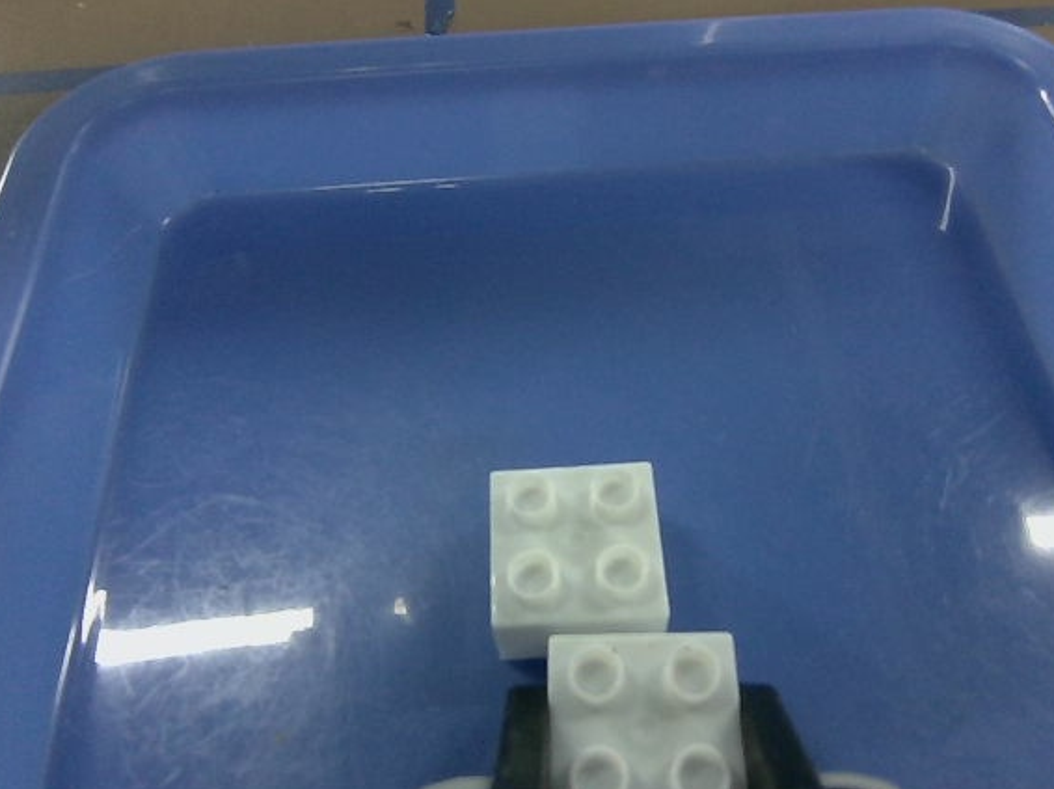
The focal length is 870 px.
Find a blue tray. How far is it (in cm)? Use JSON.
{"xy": [831, 268], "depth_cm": 22.3}
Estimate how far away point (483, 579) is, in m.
0.18
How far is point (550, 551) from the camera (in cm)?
15.9
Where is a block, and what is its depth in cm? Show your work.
Pixel: (576, 531)
Endpoints: (491, 566), (661, 555)
Size in the image = √((661 − 491)² + (566 − 555)²) = 170 px
Physical size ≈ 3.1 cm
Depth = focal length × physical size / size in the image = 870 × 3.1 / 170 = 15.9 cm
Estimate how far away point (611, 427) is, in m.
0.20
